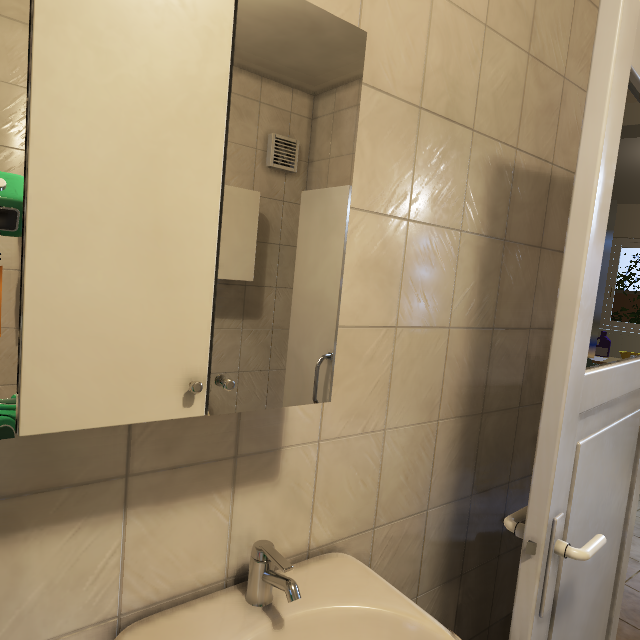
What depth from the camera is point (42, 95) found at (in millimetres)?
535

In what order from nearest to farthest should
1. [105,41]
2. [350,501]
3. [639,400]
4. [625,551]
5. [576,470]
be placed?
[105,41]
[576,470]
[350,501]
[639,400]
[625,551]

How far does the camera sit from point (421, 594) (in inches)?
53.34

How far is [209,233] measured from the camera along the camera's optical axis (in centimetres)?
67.4

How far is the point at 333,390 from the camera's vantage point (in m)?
1.053

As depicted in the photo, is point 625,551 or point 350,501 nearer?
point 350,501

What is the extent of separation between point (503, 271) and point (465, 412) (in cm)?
41.4

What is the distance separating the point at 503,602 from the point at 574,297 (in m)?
1.280

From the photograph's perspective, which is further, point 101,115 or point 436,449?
point 436,449

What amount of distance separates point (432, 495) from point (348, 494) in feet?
1.047

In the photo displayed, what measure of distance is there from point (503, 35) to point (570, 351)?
2.843ft

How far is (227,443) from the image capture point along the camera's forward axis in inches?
35.82

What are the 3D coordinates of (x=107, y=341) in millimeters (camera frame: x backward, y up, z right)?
(-611, -27, -267)

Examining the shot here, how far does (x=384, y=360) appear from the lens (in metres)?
1.137

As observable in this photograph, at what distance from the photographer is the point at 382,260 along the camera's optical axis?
3.574ft

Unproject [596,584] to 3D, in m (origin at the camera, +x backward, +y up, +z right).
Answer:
(-1.269, -0.690, 0.721)

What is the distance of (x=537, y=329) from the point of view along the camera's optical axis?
5.062 ft

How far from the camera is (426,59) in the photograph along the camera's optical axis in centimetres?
108.9

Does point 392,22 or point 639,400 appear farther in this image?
point 639,400

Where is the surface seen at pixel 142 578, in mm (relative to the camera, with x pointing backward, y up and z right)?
(-843, -448, -307)

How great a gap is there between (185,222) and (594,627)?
1.496 meters

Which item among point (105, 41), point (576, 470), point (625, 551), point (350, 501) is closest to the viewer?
point (105, 41)

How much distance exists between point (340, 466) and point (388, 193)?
61.8cm
